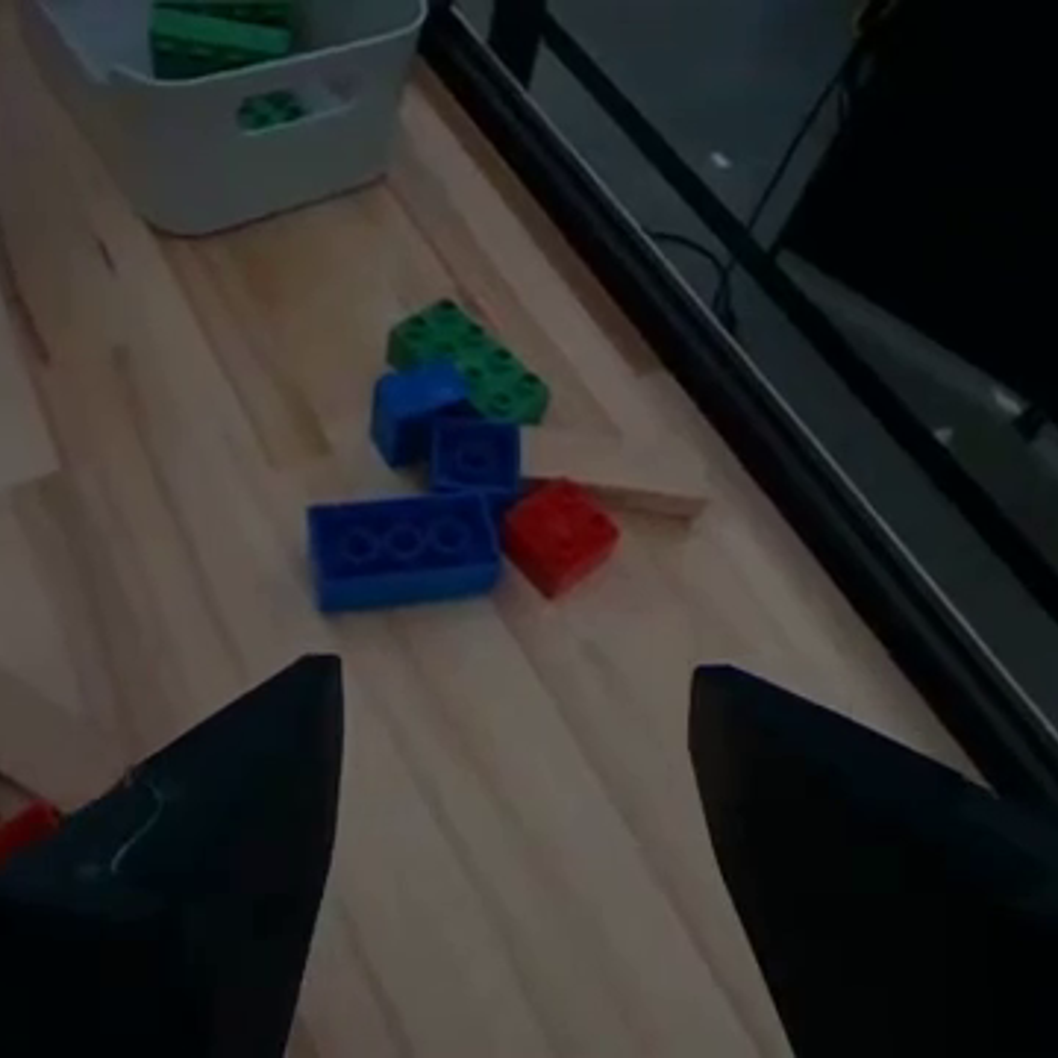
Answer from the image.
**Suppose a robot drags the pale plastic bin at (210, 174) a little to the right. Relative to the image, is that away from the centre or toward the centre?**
toward the centre

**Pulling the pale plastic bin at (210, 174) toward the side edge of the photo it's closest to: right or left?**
left

